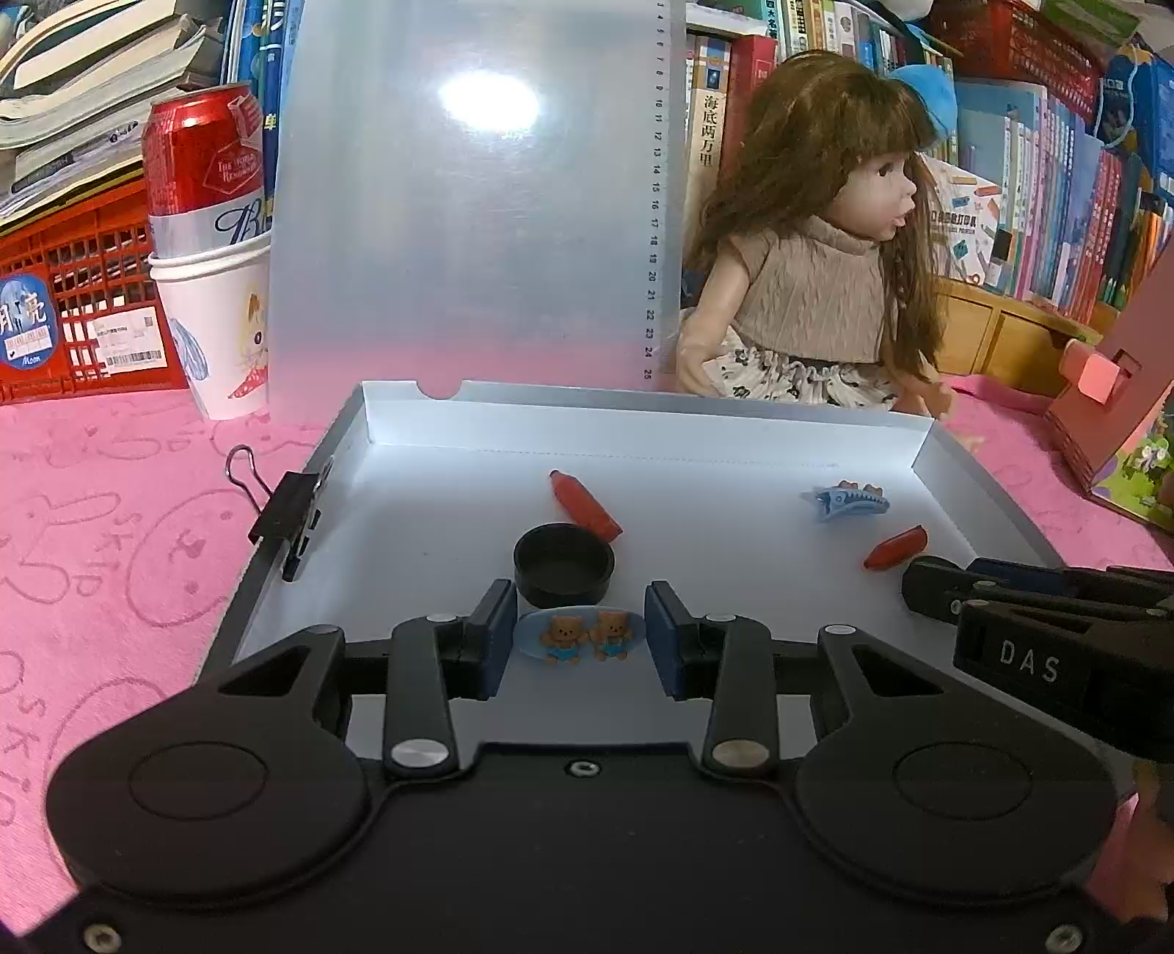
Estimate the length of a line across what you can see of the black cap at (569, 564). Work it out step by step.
True span ≈ 3.4 cm
Edges: (513, 569), (614, 561)
Apparent span = √((614 - 513)² + (569 - 561)²) = 101 px
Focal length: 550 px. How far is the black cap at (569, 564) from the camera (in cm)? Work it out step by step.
Depth = focal length · true span / apparent span = 550 · 3.4 / 101 = 18.5 cm
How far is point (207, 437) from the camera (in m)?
0.244
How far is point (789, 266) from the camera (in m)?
0.279
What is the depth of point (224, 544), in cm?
18.4
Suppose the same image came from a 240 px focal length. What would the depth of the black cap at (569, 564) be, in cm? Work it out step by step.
Depth = focal length · true span / apparent span = 240 · 3.4 / 101 = 8.1 cm
